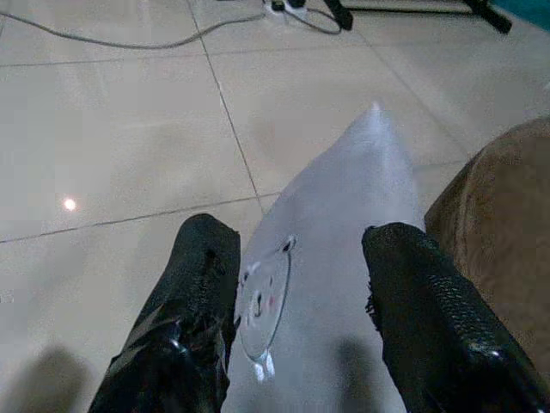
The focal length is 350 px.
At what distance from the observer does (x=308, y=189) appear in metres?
0.277

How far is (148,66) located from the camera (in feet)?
3.075

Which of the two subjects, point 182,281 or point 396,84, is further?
point 396,84

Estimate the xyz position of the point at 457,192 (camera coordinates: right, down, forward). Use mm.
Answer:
(157, -10, 302)

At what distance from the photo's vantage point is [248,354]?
0.229 metres

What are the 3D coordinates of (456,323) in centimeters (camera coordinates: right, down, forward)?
(3.1, 2.1, 6.1)

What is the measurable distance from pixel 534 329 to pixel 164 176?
66.2cm

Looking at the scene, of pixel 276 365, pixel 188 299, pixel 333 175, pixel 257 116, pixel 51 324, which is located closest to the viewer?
pixel 188 299

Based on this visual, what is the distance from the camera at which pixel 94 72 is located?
0.902 m

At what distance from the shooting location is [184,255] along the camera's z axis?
0.077 metres

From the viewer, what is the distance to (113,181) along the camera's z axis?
2.317ft

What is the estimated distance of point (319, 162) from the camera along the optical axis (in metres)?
0.294

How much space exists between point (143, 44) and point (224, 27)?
259 millimetres

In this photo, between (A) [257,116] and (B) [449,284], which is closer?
(B) [449,284]

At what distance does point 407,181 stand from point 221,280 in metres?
0.225

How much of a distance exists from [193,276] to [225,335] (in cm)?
1.3

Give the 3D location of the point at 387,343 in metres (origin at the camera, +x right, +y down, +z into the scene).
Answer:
(0.026, 0.033, 0.083)

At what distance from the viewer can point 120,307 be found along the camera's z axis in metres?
0.552

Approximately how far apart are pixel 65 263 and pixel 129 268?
0.106 m

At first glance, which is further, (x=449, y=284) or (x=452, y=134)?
(x=452, y=134)

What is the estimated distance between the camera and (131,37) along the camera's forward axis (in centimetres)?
102.0

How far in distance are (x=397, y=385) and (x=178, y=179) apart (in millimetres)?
693

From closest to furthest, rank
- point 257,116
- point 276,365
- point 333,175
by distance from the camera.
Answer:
point 276,365, point 333,175, point 257,116
